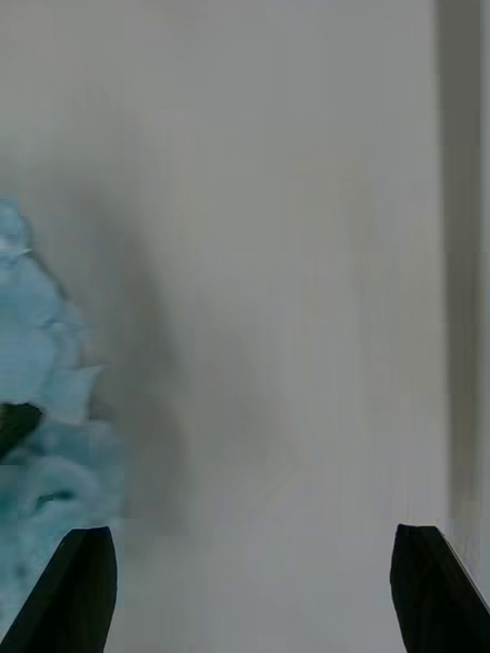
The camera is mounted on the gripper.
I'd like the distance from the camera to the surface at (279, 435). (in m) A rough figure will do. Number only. 0.25
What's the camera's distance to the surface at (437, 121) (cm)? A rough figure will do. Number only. 18
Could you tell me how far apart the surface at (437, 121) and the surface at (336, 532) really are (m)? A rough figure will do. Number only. 0.24
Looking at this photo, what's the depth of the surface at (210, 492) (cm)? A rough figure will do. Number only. 27
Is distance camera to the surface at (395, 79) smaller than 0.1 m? no
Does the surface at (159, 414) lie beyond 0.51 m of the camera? no
